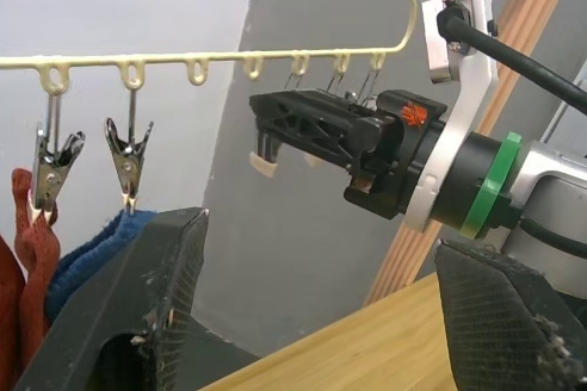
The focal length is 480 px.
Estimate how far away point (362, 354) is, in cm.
50.7
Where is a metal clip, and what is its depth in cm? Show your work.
Position in the image: (54, 165)
Edge pixels: (35, 157), (74, 161)
Apparent span = √((74 − 35)² + (161 − 157)²) = 39 px
Actual span ≈ 1.4 cm
Distance from the camera = focal length × actual span ÷ apparent span = 480 × 1.4 ÷ 39 = 17.2 cm
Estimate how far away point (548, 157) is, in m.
0.206
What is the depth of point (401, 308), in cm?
57.8
